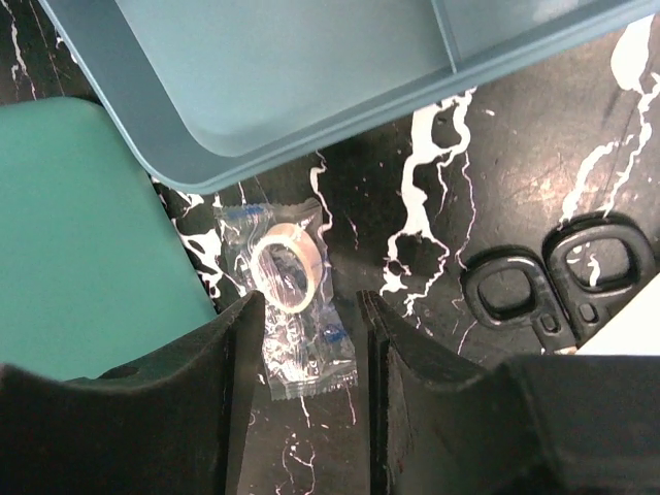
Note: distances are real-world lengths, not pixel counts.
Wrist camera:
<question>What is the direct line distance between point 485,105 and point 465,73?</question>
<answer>32 millimeters</answer>
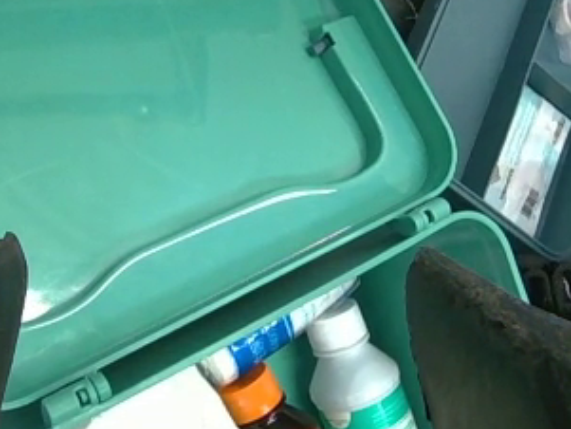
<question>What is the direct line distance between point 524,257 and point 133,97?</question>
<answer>302 millimeters</answer>
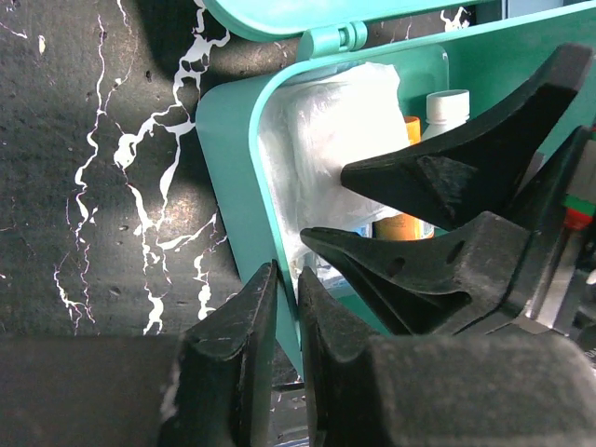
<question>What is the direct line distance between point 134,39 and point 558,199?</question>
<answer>208 millimeters</answer>
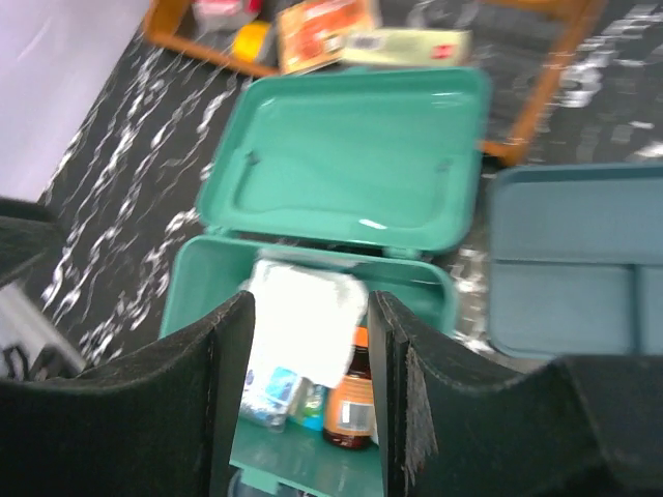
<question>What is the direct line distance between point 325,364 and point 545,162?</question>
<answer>261 millimeters</answer>
